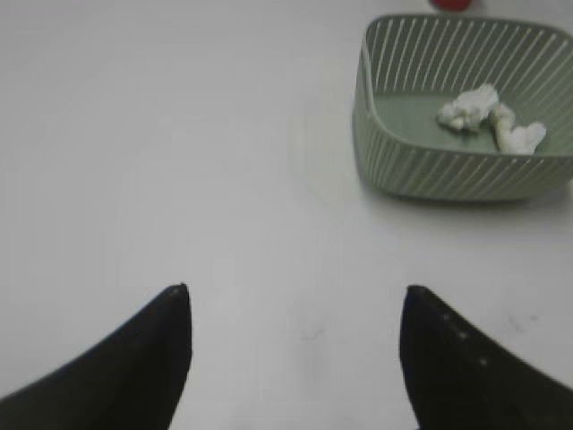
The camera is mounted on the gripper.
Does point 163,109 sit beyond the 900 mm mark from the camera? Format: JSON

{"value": false}

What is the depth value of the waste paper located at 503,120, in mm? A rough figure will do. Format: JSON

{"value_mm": 437}

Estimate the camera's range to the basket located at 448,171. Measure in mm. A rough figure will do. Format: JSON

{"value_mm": 343}

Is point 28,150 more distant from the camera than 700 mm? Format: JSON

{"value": false}

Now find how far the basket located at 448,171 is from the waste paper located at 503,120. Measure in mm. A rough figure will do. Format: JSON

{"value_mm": 141}

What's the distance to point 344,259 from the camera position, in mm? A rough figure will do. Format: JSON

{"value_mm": 377}

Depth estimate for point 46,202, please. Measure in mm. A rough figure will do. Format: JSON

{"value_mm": 388}

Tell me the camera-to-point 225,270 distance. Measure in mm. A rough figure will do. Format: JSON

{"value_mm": 368}

